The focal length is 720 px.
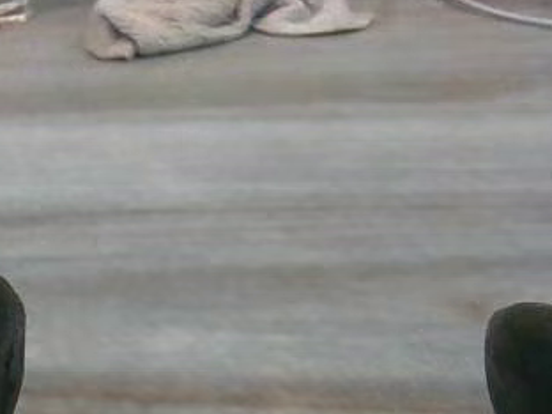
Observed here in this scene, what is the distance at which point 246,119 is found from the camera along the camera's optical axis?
29.7 cm

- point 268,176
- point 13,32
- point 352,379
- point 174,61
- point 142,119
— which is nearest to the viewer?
point 352,379

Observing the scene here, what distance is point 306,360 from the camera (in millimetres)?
168

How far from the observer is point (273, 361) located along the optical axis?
168mm

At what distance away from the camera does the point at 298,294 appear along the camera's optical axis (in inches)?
7.51

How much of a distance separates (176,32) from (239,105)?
8.8 centimetres

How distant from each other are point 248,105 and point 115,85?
0.070 m

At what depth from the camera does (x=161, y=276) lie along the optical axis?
7.85 inches

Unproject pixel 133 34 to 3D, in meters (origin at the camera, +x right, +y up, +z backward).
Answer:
(-0.073, 0.088, -0.370)

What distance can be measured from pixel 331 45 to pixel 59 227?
0.203 m

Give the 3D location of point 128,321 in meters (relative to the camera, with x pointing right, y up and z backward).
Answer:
(-0.038, -0.029, -0.182)

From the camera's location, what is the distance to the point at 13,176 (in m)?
0.256

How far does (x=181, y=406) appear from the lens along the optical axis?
15.6 cm

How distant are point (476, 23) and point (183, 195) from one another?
0.234 meters

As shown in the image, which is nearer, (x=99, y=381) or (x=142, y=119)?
(x=99, y=381)

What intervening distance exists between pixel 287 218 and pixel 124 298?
60 millimetres

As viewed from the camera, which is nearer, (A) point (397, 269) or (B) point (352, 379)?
(B) point (352, 379)

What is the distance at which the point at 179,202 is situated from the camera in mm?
236

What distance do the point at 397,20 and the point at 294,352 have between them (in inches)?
11.24

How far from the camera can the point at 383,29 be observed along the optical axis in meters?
0.401

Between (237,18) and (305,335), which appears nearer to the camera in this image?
(305,335)

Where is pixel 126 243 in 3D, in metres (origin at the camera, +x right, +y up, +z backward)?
(-0.045, -0.011, -0.215)

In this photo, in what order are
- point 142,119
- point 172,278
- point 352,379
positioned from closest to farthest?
point 352,379
point 172,278
point 142,119
